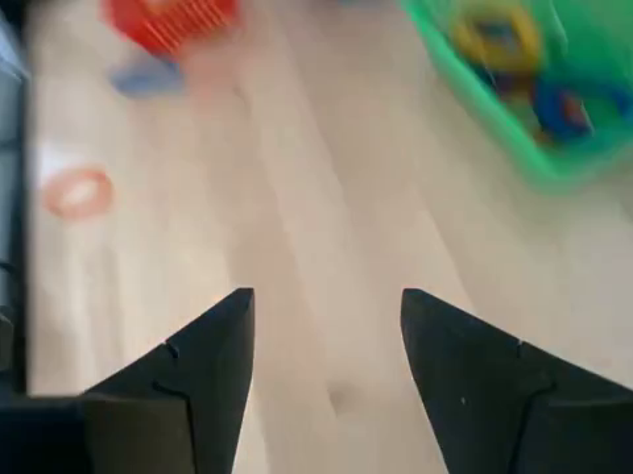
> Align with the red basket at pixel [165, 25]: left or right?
left
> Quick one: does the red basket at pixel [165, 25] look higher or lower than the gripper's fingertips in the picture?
higher
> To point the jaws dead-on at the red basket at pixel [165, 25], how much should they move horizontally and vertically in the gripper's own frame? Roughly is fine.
left: 13 centimeters and up: 10 centimeters
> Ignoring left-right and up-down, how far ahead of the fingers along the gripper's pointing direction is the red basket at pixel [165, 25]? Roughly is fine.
32 centimeters
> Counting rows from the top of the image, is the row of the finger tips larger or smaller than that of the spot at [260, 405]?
smaller
